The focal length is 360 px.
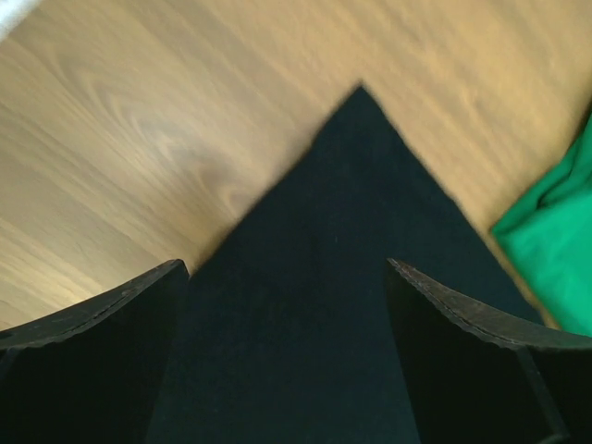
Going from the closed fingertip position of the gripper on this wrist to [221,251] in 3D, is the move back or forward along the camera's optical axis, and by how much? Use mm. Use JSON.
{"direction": "forward", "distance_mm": 77}

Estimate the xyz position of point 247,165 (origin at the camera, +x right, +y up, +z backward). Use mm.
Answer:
(-32, 39, -226)

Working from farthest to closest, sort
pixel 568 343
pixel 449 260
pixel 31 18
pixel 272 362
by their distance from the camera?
pixel 449 260, pixel 272 362, pixel 31 18, pixel 568 343

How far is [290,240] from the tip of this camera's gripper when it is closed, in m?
0.088

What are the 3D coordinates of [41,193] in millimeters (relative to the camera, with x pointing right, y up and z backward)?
(-142, 18, -197)

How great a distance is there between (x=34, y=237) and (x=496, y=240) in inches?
12.39

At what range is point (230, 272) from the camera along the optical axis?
0.753 feet

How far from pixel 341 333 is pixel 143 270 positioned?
0.138m

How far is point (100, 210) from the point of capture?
206mm

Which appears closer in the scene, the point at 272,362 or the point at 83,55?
the point at 83,55

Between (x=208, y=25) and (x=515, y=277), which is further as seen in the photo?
(x=515, y=277)

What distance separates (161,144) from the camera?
0.211 metres

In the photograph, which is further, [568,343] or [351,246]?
[351,246]

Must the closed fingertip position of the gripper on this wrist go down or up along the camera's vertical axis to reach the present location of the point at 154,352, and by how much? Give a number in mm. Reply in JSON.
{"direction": "down", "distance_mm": 25}

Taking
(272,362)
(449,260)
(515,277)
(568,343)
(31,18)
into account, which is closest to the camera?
(568,343)

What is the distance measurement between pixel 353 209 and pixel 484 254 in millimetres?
117

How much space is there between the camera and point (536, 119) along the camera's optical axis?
11.18 inches

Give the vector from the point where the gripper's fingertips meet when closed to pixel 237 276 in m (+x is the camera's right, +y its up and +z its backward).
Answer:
(-0.033, -0.015, -0.082)

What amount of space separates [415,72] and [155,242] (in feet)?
0.679

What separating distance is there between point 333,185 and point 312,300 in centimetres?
7.9

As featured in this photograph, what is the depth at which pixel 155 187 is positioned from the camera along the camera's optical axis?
21.3 cm

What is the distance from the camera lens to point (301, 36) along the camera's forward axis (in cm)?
22.7

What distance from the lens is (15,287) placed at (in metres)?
0.198

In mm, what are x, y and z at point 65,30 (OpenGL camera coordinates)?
(-125, 105, -192)

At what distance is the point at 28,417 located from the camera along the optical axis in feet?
0.216

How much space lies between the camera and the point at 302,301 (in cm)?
24.5

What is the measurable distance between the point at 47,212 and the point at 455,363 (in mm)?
214
